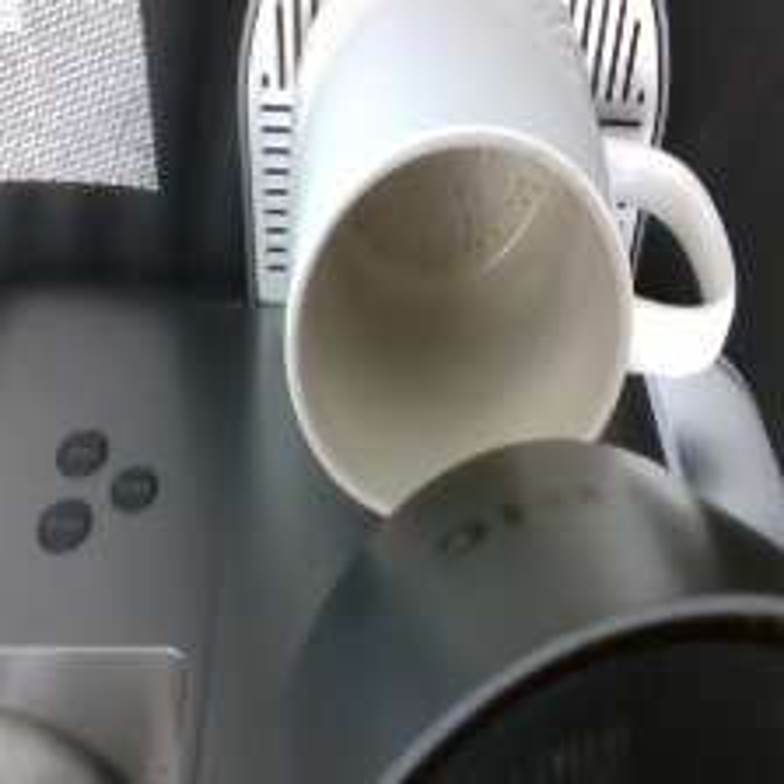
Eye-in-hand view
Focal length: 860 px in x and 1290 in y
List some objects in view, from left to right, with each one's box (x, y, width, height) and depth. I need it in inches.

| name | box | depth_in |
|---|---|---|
| gray coffee machine | [0, 0, 784, 784] | 10.7 |
| white textured cloth | [0, 0, 158, 189] | 12.7 |
| white slotted drip tray | [245, 0, 423, 304] | 11.5 |
| white mug | [287, 0, 448, 514] | 12.5 |

